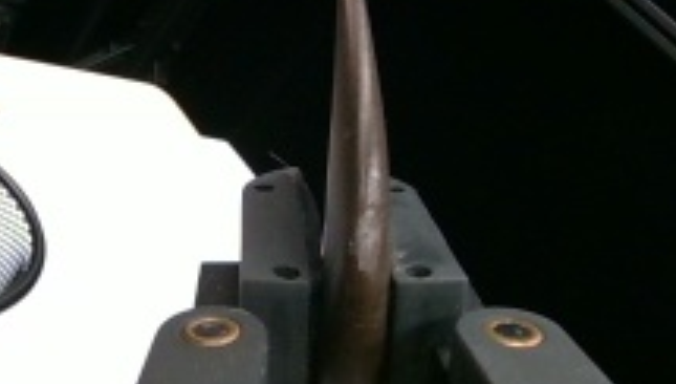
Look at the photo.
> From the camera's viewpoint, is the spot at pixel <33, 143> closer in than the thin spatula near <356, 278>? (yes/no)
No.
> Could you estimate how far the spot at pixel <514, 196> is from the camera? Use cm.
I'd estimate 119 centimetres.
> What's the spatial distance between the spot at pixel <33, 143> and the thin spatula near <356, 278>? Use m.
My estimate is 0.42 metres.
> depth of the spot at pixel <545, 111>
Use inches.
Maybe 46 inches.
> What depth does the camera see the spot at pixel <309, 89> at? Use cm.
That's 137 centimetres.
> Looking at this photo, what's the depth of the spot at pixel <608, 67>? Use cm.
Roughly 111 centimetres.
